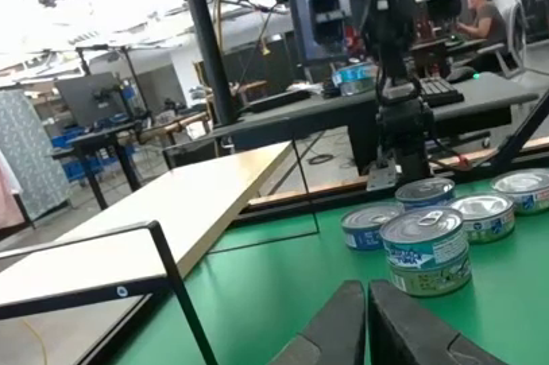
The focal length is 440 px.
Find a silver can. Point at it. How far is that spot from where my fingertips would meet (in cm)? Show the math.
Where the fingertips would meet: pixel (366, 297), depth ≈ 11.0 cm
Silver can: pixel (422, 236), depth ≈ 42.5 cm
Ahead = object depth − fingertip depth = 42.5 − 11.0 = 31.5 cm
Right of the fingertips ≈ 8.4 cm
Down from the fingertips ≈ -0.4 cm
Straight-line distance = √(ahead² + right² + down²) = √(31.5² + 8.4² + (-0.4)²) = 32.6 cm
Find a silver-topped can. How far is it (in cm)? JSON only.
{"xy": [486, 209], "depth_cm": 52.3}
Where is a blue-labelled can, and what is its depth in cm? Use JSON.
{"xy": [363, 222], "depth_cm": 58.5}
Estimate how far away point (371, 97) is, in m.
1.016
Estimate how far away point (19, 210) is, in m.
4.141
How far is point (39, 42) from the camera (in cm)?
435.7
